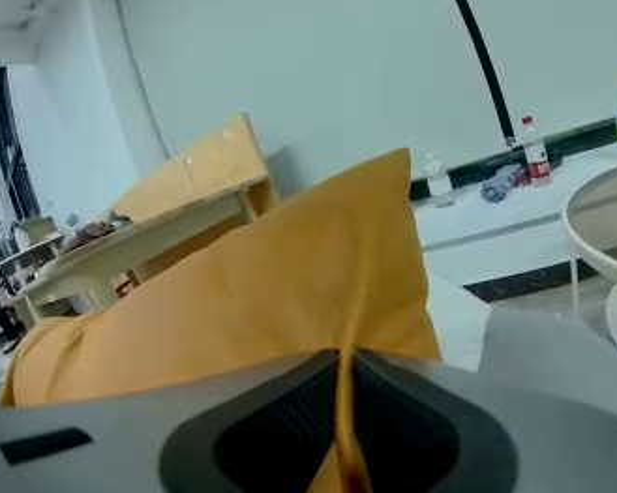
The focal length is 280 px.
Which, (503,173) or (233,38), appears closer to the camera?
(503,173)

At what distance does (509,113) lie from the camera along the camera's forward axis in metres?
0.788

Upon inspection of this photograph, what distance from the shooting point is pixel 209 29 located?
1154 mm

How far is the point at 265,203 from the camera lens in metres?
1.124

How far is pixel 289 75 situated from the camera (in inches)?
43.04

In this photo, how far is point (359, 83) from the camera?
38.73 inches

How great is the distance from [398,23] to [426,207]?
720 mm

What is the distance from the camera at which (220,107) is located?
1.317 metres

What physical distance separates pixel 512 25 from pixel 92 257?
4.669ft

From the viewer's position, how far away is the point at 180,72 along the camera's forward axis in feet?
4.385

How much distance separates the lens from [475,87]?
803 mm

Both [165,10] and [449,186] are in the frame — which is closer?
[449,186]

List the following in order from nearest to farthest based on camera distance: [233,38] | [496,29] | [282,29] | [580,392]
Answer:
[580,392] → [496,29] → [282,29] → [233,38]

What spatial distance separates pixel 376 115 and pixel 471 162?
418mm

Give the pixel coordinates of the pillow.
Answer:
(231, 282)

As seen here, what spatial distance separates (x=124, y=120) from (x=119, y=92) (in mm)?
186

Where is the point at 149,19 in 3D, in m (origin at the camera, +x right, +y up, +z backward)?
(-1.003, 1.303, -1.285)

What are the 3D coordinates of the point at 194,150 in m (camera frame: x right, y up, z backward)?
(-0.525, 0.419, -1.206)
